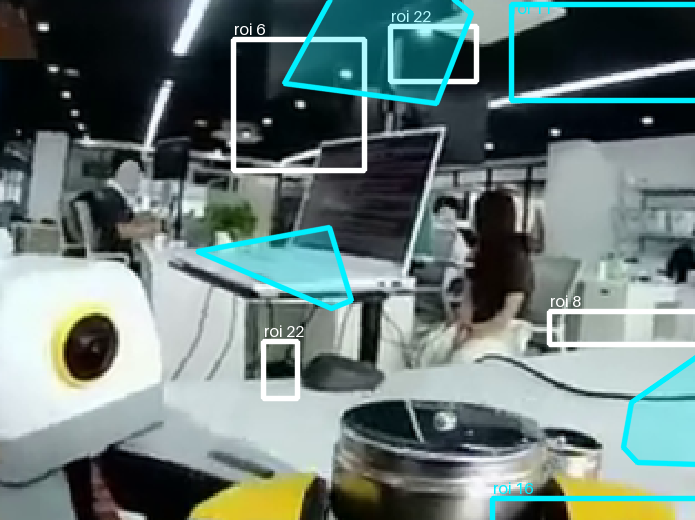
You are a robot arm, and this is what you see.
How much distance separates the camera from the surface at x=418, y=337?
7.6ft
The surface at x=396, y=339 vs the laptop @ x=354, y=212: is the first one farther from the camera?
Yes
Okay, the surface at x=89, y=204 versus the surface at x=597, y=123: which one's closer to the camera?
The surface at x=89, y=204
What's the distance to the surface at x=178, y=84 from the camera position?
19.6ft
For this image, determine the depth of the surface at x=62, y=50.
16.4ft
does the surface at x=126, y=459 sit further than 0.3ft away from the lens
Yes
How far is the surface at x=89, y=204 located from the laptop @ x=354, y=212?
10.1ft
